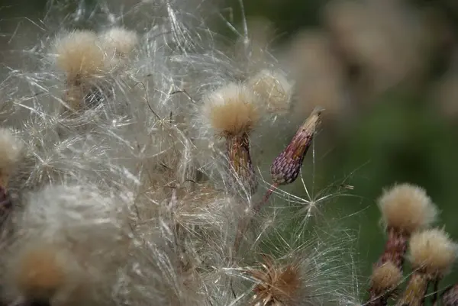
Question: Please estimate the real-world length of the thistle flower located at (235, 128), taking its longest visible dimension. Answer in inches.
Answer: 1.0 inches

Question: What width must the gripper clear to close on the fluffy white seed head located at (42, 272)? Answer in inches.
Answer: 0.6 inches

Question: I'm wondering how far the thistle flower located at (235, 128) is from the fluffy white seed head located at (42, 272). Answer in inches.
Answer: 2.5 inches

